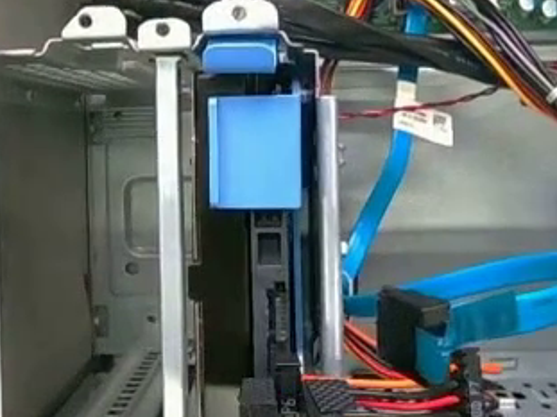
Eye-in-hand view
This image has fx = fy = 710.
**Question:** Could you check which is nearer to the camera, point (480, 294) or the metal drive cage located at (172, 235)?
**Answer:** The nearer one is the metal drive cage located at (172, 235).

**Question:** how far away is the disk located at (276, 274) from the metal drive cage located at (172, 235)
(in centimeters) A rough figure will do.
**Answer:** It comes to 3 cm.

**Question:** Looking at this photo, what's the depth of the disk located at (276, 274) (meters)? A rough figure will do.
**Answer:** 0.17 m, roughly.

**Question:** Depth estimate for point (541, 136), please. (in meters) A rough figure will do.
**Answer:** Around 0.32 m.

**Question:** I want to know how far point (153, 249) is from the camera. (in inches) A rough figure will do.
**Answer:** It's about 13 in away.

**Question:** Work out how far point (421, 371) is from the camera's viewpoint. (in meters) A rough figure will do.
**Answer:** 0.18 m from the camera.

